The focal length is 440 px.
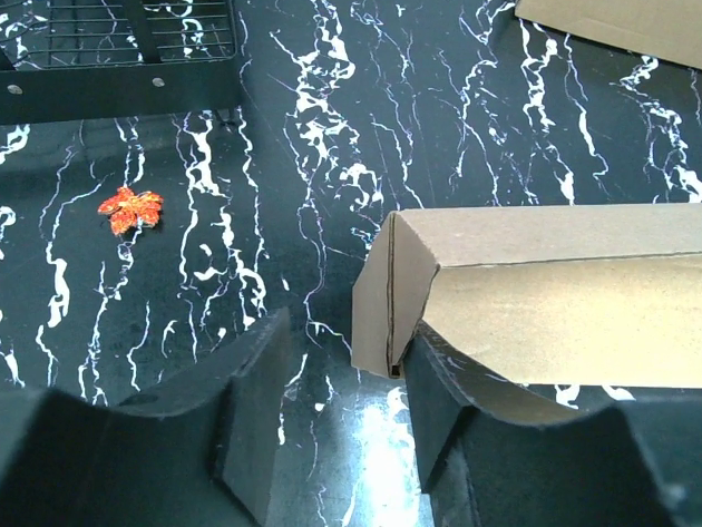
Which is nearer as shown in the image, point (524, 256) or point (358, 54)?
point (524, 256)

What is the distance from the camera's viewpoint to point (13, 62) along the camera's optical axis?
0.38 m

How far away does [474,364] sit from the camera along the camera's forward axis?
0.10 meters

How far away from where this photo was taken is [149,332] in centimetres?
31.8

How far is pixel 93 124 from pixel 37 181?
6.5 centimetres

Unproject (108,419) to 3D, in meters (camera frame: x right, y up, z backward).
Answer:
(-0.025, -0.016, -0.044)

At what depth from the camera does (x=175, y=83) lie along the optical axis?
32.6cm

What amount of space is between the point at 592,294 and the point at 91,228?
0.35 meters

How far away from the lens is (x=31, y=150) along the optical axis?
1.172 feet

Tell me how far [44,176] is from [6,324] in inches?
4.79

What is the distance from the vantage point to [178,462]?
0.194ft

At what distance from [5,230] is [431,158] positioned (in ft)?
1.15

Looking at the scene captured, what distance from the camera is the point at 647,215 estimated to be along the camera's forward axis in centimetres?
16.6

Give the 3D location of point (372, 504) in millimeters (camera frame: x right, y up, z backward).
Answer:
(15, -165, -293)

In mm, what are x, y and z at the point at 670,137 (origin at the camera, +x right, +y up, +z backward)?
(310, 122, -417)

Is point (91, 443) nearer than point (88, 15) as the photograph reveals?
Yes

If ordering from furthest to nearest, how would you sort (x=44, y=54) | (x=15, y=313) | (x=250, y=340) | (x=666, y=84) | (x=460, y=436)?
(x=666, y=84)
(x=44, y=54)
(x=15, y=313)
(x=250, y=340)
(x=460, y=436)

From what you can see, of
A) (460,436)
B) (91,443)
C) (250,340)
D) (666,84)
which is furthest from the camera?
(666,84)

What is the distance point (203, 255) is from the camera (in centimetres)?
34.0

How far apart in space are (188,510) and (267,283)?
278 mm

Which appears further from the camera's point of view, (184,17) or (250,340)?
(184,17)

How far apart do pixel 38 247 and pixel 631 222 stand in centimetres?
38.5

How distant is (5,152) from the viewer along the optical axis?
0.35 m
